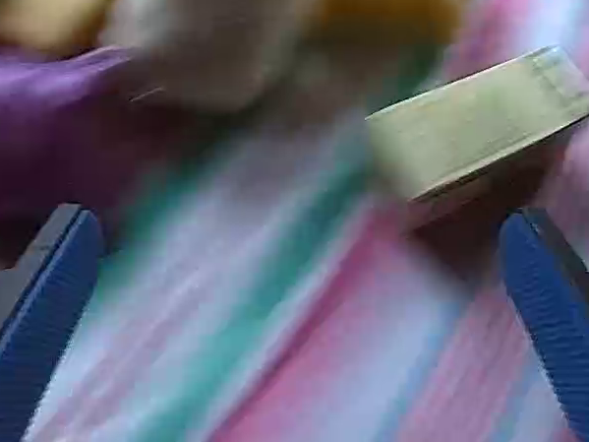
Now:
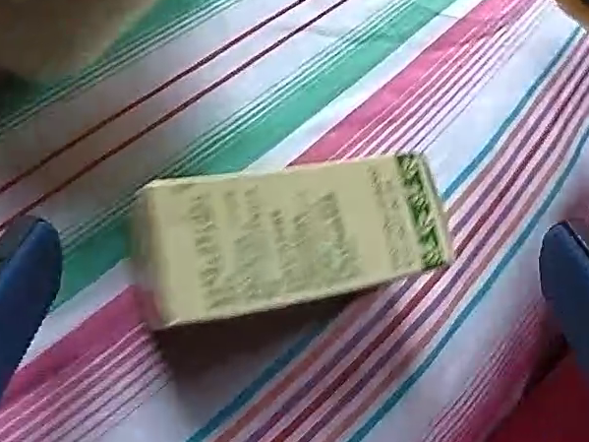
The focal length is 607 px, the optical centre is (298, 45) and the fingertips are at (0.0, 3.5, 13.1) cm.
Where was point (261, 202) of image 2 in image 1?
[445, 101]
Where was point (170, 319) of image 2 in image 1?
[424, 188]
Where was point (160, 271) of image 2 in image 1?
[402, 164]
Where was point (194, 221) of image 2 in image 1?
[408, 127]
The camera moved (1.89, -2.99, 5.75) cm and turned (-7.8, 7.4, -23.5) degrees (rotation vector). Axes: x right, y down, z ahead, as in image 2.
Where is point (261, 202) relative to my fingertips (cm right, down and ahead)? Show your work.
Match in image 1: (445, 101)
Lens distortion: small
With the camera's turn undone = (445, 101) rotated by (7.8, -7.4, 23.5) degrees = (348, 57)
Parallax in y = 57 - 202 = -145 px
Pixels from centre = 57 - 45 = 12 px
Depth = (focal length * move down - pixels from centre * move ahead) / parallax = (607 * (-2.99) - 12 * 5.75) / (-145) = (-1814.93 - 69) / (-145) = -1883.93 / (-145) = 13.0 cm
Right of the camera = (x - centre x) * depth / focal length = (261 - 298) * 13.0 / 607 = -0.8 cm
Down from the camera = (y - centre y) * depth / focal length = (202 - 45) * 13.0 / 607 = 3.4 cm
Offset = (right, down, depth) - fingertips = (-0.8, 3.4, 13.0) - (0.0, 3.5, 13.1) = (-0.8, -0.1, -0.1) cm
Between the fingers? yes
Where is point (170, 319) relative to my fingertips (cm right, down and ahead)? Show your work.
Match in image 1: (424, 188)
Lens distortion: too large to triangulate
Depth by eye: about 11.7 cm
Right of the camera: about -2.7 cm
Down from the camera: about 5.8 cm
Offset = (right, down, depth) - fingertips = (-2.7, 5.8, 11.7) - (0.0, 3.5, 13.1) = (-2.7, 2.3, -1.4) cm
Between the fingers? no
